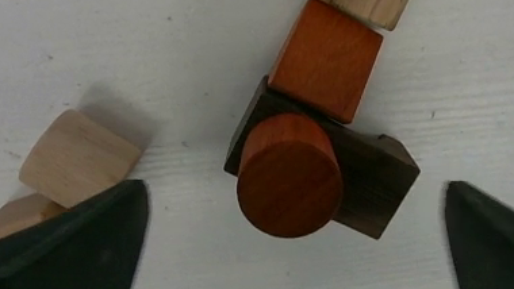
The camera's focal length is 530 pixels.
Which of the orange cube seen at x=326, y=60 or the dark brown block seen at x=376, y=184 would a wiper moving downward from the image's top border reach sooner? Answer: the orange cube
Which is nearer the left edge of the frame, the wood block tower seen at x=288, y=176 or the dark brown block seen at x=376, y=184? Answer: the wood block tower
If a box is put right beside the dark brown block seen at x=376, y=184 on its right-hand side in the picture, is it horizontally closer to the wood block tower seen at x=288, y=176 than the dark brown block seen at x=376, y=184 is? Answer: no
